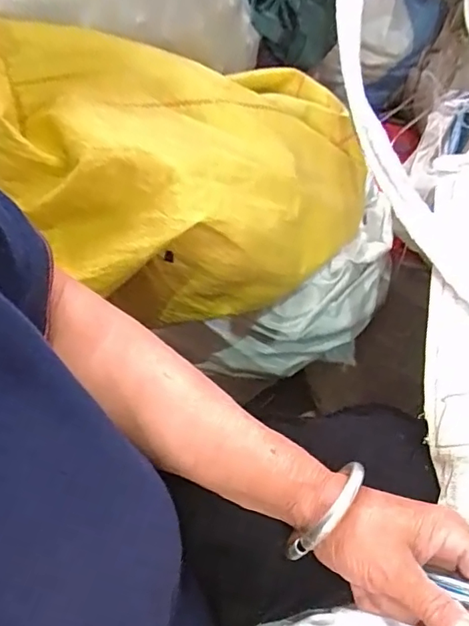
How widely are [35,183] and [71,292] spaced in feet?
0.42

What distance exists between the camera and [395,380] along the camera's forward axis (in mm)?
712

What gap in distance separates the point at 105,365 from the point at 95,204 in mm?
160

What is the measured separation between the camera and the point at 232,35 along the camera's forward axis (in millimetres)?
605

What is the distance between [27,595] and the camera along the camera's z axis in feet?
0.67

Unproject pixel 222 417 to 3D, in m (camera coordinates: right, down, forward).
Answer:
(-0.006, 0.068, 0.329)

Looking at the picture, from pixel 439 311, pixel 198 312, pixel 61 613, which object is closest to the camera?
pixel 61 613

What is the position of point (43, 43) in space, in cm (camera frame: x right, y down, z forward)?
(-14.0, -19.6, 49.6)

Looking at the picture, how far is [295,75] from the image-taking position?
628 millimetres

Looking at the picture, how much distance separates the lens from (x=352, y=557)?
28.1 cm

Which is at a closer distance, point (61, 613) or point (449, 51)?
point (61, 613)

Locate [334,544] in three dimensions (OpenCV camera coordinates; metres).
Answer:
(0.059, 0.138, 0.288)

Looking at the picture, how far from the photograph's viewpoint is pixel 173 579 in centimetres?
28.9

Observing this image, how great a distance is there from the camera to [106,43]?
1.648ft

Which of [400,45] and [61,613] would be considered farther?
[400,45]

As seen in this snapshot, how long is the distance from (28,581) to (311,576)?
26.5cm

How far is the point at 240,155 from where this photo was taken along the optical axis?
1.628ft

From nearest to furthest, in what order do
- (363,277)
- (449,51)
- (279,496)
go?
(279,496)
(363,277)
(449,51)

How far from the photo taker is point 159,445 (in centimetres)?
32.8

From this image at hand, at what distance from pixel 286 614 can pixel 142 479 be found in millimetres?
224

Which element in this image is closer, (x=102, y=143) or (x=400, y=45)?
(x=102, y=143)

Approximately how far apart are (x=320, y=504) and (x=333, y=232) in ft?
0.99

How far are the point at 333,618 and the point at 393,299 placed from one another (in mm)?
402
